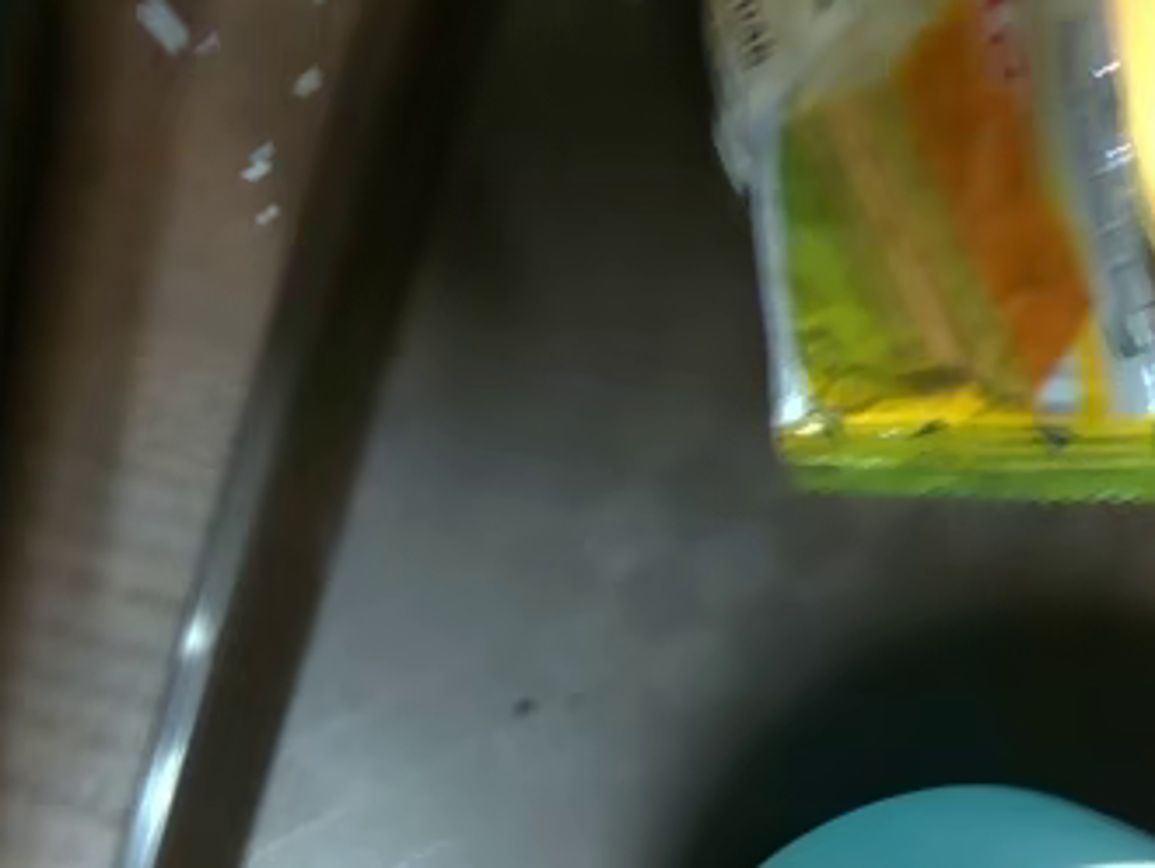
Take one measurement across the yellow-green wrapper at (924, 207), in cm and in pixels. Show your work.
Physical size ≈ 4.6 cm
Endpoints: (753, 242), (1127, 167)
Apparent size = √((1127 - 753)² + (242 - 167)²) = 381 px
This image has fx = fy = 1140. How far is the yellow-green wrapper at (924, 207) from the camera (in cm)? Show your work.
Distance = focal length · physical size / apparent size = 1140 · 4.6 / 381 = 13.8 cm
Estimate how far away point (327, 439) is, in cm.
15.2
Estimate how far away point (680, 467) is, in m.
0.164
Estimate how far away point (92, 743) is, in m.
0.156
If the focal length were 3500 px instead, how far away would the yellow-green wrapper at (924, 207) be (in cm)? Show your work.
Distance = focal length · physical size / apparent size = 3500 · 4.6 / 381 = 42.3 cm
